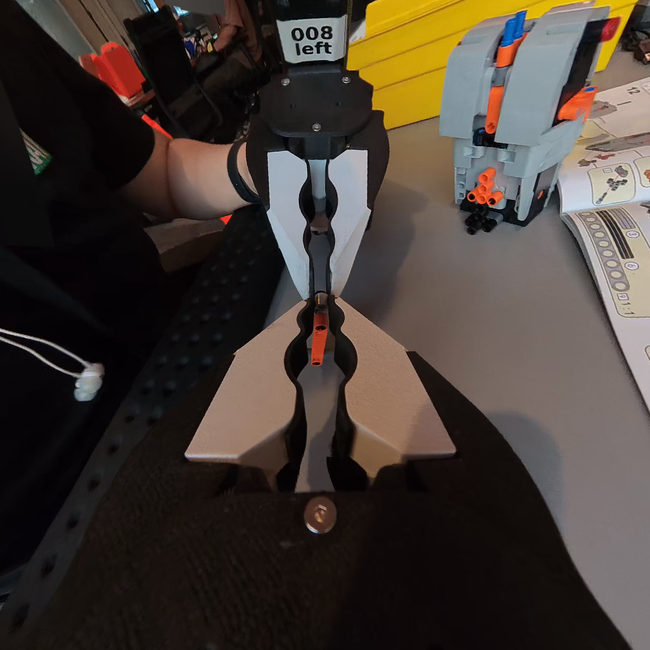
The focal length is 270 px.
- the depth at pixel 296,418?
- 2.9 inches.
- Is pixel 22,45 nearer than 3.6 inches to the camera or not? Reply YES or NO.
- NO.
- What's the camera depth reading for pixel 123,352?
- 9.8 inches.
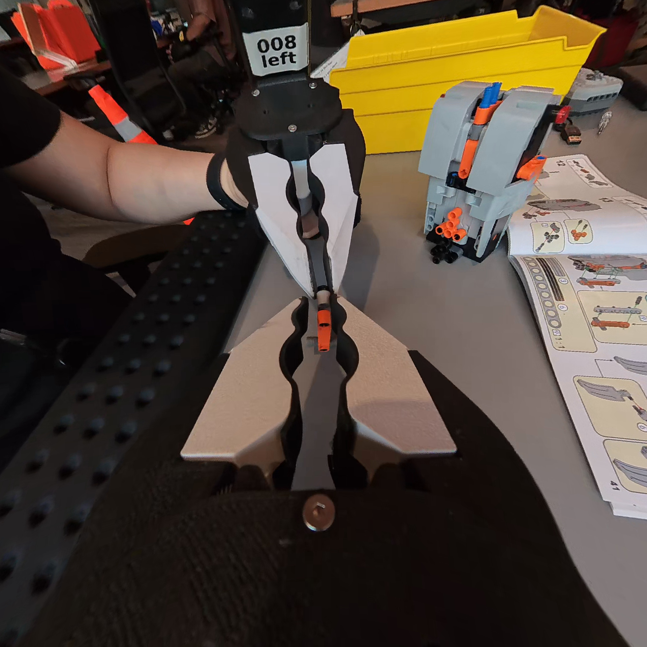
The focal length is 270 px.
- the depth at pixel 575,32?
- 12.2 inches.
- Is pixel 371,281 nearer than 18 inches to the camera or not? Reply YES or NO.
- YES.
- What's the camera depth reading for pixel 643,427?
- 5.8 inches.
